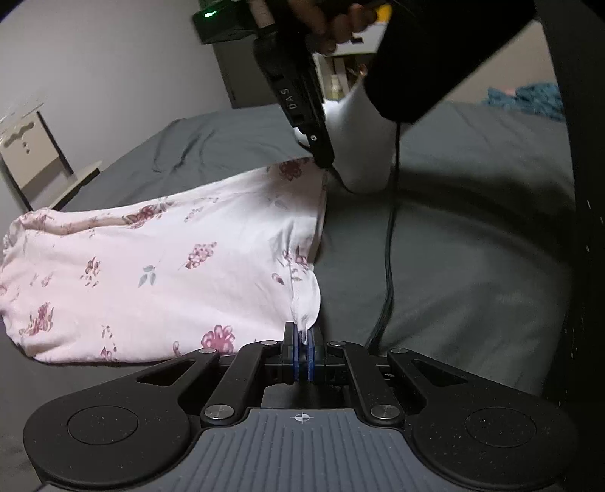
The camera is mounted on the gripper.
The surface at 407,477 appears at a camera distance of 0.04 metres.
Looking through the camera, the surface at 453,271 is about 0.17 metres away.
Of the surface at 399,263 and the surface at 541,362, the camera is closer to the surface at 541,362.
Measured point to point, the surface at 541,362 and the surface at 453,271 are 0.08 metres apart.
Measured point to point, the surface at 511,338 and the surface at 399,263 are 0.09 metres apart.
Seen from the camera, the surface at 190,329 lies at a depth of 0.17 metres.
